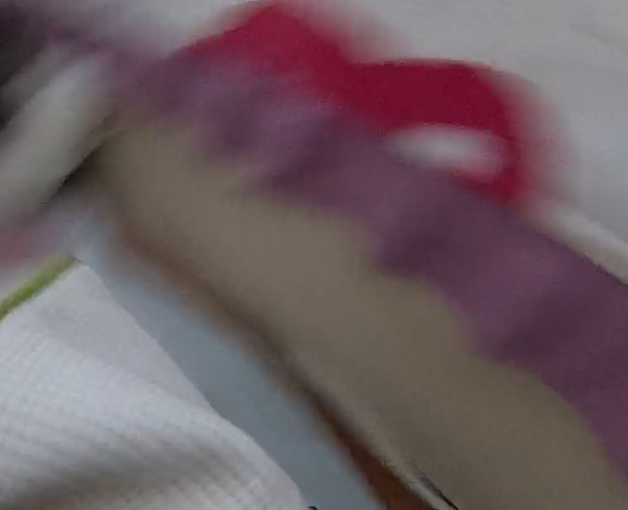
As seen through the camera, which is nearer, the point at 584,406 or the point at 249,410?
the point at 584,406

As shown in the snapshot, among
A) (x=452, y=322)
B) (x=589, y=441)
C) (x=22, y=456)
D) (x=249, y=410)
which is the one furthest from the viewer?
(x=249, y=410)

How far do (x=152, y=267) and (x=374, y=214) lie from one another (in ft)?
0.52

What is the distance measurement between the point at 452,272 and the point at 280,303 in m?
0.10

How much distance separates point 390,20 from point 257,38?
2.94 inches

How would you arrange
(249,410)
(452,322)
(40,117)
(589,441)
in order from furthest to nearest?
1. (40,117)
2. (249,410)
3. (452,322)
4. (589,441)

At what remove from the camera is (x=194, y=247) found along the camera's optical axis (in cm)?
34.7

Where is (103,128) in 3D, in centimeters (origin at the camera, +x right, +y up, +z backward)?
(-13.9, 9.0, -40.0)

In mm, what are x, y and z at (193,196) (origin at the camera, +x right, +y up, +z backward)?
(-65, 33, -337)

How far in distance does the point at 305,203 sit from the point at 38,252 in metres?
0.18

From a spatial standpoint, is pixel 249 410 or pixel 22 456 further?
pixel 249 410

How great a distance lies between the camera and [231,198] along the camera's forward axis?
1.019ft

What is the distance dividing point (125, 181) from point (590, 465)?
31.7 centimetres

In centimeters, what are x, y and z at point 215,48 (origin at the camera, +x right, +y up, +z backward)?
(-4.5, 10.2, -28.9)

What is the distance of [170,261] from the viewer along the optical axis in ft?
1.17

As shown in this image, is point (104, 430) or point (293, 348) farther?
point (293, 348)

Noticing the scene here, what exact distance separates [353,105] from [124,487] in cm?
18.4

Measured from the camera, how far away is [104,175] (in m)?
0.41

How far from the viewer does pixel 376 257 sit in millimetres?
247

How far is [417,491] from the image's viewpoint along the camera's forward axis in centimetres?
23.8

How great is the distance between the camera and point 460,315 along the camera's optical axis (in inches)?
8.73

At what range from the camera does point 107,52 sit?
14.50 inches

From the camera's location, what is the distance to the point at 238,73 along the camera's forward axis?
280mm
